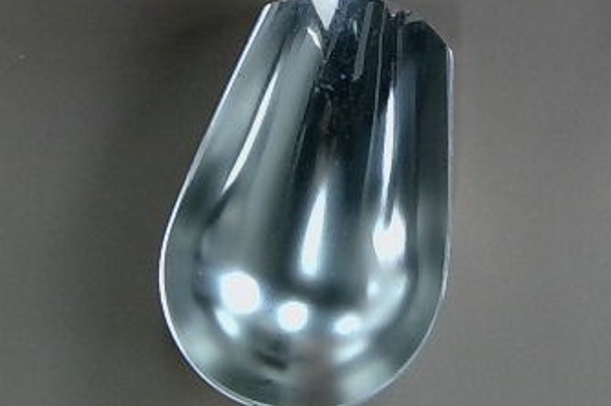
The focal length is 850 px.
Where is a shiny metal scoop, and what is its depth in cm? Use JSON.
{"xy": [302, 278], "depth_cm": 30.1}
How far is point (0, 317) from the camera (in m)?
0.327
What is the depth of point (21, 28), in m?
0.319
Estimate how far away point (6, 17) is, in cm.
31.8
